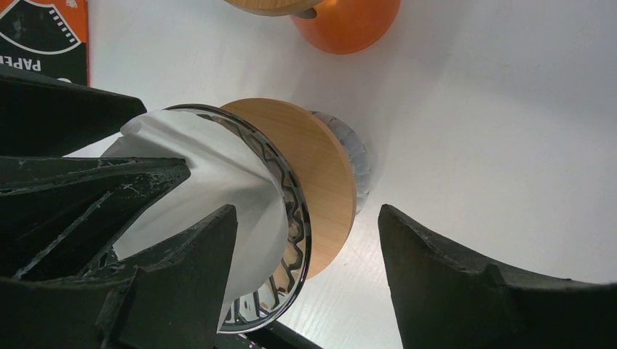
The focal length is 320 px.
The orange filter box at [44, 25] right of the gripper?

no

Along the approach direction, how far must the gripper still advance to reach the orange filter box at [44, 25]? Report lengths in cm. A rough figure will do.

24

